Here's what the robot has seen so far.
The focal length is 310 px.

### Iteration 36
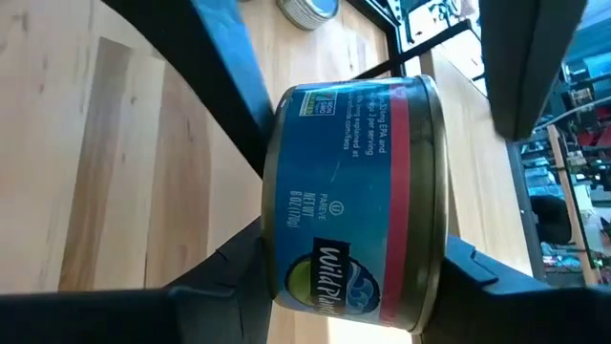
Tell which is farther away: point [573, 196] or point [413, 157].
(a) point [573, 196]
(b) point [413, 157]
a
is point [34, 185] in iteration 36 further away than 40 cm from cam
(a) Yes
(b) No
b
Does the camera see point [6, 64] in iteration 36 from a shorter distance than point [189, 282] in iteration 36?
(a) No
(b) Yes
a

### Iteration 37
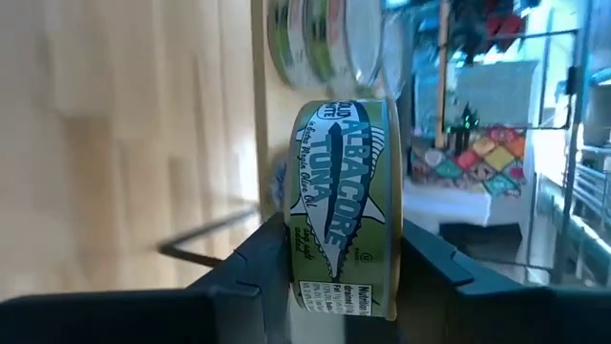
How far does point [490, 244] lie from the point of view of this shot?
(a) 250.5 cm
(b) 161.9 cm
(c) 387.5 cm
c
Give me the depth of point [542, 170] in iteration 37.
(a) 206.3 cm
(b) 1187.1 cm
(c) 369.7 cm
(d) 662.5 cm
c
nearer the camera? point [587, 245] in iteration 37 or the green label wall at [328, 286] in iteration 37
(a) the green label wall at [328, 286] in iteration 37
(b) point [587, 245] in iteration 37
a
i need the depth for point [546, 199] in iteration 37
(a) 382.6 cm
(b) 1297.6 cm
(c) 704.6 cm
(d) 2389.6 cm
a
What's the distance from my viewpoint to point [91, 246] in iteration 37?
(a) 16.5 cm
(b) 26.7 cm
b
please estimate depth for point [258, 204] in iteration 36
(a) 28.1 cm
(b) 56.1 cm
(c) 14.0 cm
a
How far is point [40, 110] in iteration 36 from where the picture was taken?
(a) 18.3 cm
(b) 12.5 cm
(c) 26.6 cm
a
